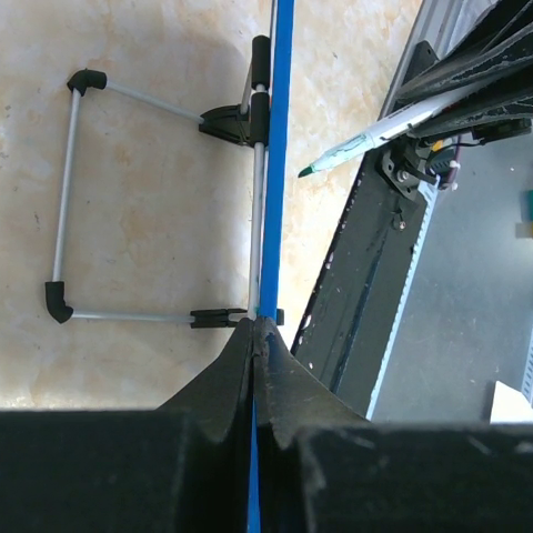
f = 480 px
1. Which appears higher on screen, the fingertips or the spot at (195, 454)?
the fingertips
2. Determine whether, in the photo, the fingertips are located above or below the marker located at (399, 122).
below
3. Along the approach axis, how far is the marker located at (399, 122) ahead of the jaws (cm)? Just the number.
9.9
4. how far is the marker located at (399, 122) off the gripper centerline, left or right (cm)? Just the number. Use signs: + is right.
6.2
